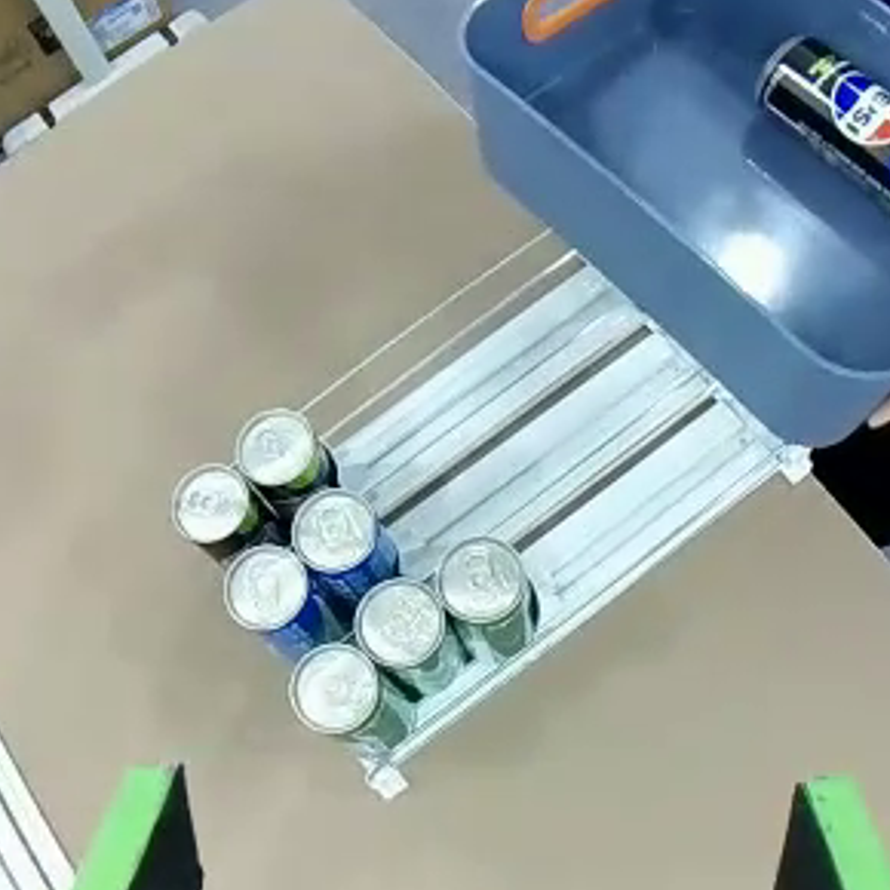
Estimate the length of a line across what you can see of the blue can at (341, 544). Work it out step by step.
Actual size ≈ 5.1 cm
Endpoints: (310, 572), (375, 516)
Apparent size = √((375 − 310)² + (572 − 516)²) = 86 px
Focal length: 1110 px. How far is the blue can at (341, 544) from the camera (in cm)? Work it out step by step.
Depth = focal length × actual size ÷ apparent size = 1110 × 5.1 ÷ 86 = 65.8 cm
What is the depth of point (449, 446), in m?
0.806
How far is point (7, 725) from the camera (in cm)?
78.0
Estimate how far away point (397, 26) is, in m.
2.030
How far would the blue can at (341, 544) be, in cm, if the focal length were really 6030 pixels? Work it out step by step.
Depth = focal length × actual size ÷ apparent size = 6030 × 5.1 ÷ 86 = 357.6 cm
